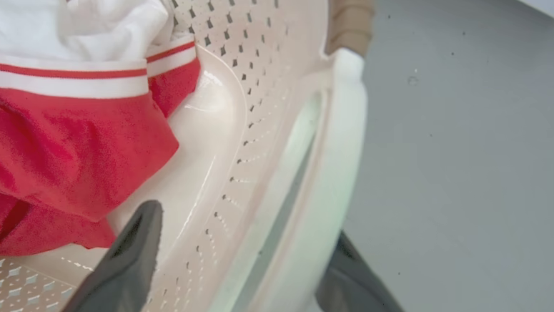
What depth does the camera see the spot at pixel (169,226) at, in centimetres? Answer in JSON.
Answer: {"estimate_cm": 22.1}
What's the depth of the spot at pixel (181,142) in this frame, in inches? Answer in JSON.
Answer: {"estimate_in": 9.2}
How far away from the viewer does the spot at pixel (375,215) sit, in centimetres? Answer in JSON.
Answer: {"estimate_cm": 25.6}
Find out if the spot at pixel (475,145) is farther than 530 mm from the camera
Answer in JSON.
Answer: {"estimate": false}
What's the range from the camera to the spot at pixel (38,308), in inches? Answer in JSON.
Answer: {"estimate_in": 7.0}
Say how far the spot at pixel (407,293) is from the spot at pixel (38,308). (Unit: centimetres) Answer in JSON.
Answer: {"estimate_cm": 23.9}
